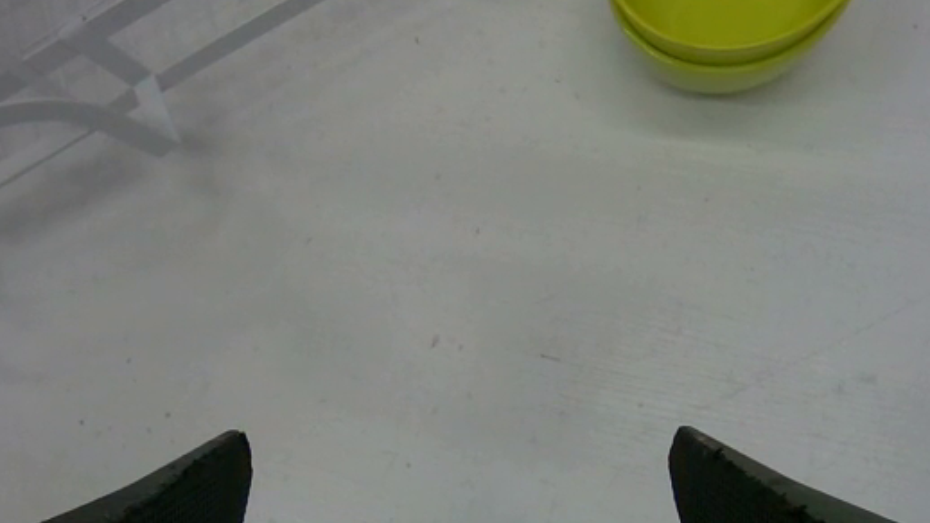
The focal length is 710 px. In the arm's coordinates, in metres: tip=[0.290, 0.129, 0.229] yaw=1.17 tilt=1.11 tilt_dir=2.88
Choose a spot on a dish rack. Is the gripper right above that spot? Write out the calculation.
Dish rack: pixel (27, 76)
Where the gripper would land: (580, 468)
Gap right in the picture ≈ -0.264 m
Gap up in the picture ≈ 0.195 m
Picture right, in the arm's axes = (cos(yaw), sin(yaw)) = (cos(1.17), sin(1.17)) = (0.390, 0.921)
Picture up, in the arm's axes = (-sin(yaw), cos(yaw)) = (-0.921, 0.390)
Move = gap right · picture right + gap up · picture up = -0.264 · (0.390, 0.921) + 0.195 · (-0.921, 0.390) = (-0.283, -0.167) m
New position = tip + move = (0.290, 0.129) + (-0.283, -0.167) = (0.007, -0.038) m
Length of the move = √((-0.283)² + (-0.167)²) = 0.329 m
Lined up (within 0.02 m)? 0.329 ≥ 0.02, so no
